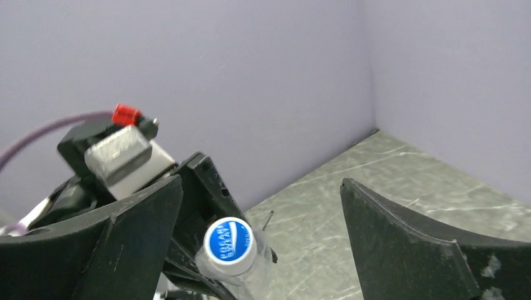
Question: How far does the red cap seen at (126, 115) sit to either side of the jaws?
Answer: 4.5 in to the left

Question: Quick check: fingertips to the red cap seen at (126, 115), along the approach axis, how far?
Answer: 3.3 in

